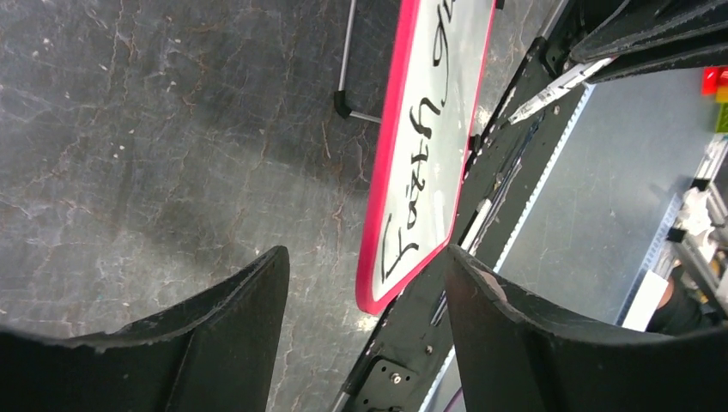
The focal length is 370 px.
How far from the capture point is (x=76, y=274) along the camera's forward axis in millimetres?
272

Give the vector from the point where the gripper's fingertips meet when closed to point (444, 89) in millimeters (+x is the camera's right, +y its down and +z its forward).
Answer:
(47, -90, 76)

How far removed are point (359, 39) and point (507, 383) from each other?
335 mm

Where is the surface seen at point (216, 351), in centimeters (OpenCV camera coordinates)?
(-3.2, 3.0, 7.8)

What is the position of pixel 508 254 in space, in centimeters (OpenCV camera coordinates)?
(18.5, 6.3, 49.4)

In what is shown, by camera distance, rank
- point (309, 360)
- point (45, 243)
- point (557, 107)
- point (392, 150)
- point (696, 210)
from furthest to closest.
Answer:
point (696, 210) → point (557, 107) → point (309, 360) → point (45, 243) → point (392, 150)

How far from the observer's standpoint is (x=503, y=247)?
1.590 feet

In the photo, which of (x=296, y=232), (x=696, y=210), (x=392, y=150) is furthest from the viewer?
(x=696, y=210)

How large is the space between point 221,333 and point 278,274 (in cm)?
5.0

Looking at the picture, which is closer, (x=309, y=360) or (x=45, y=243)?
(x=45, y=243)

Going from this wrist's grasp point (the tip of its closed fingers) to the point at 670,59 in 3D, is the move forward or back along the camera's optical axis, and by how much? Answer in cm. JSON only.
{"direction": "forward", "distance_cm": 4.1}

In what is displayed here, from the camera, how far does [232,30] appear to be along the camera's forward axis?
0.968 ft

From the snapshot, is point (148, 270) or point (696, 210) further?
point (696, 210)

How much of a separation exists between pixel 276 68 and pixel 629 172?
1.942 ft

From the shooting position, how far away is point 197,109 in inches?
11.52

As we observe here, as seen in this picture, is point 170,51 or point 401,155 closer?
point 401,155

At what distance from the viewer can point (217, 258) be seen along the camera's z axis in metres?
0.319

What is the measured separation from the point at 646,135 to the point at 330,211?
574 mm

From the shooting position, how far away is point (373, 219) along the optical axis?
0.151m

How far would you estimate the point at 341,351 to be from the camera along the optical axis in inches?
15.55

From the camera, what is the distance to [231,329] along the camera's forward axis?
86 millimetres

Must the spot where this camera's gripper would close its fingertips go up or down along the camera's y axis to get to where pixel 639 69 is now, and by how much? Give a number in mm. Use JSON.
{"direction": "up", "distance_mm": 94}

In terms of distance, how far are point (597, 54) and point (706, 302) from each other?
3.388 ft

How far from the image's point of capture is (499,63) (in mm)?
436

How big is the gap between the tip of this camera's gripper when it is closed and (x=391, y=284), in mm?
47

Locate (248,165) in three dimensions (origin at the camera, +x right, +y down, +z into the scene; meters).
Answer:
(-0.104, -0.036, 0.318)

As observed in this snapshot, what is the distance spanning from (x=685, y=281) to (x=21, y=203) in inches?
44.26
